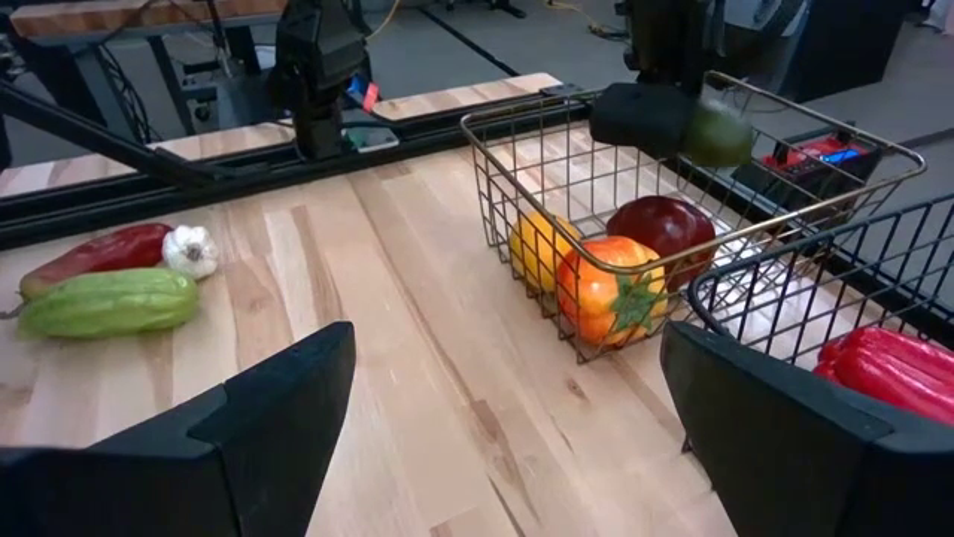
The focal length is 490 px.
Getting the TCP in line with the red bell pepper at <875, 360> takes 22.3 centimeters right and 9.4 centimeters down.
